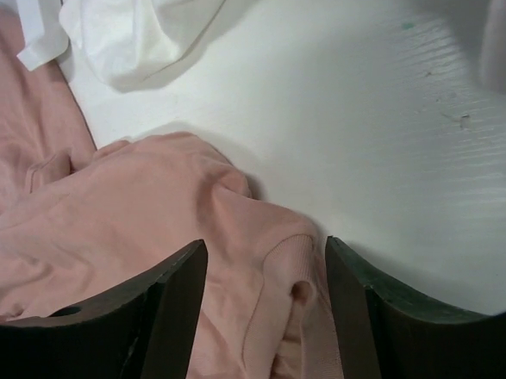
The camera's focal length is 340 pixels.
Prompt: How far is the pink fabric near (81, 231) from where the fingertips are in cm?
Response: 16.4

